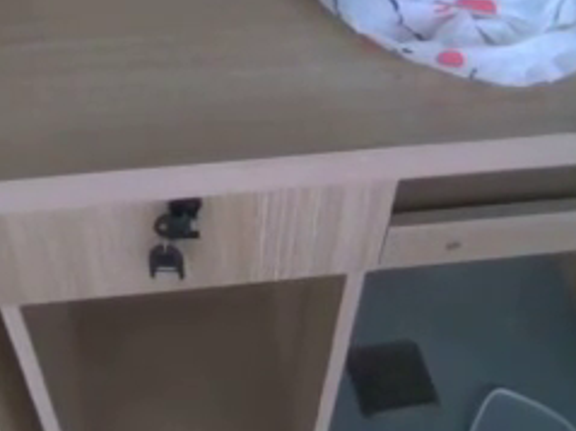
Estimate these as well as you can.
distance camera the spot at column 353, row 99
Roughly 525 millimetres.
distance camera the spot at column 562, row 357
Roughly 1234 millimetres.
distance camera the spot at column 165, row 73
Roughly 529 millimetres.
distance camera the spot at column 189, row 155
Roughly 481 millimetres.
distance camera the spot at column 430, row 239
Roughly 606 millimetres.
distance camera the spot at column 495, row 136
Roughly 515 millimetres.
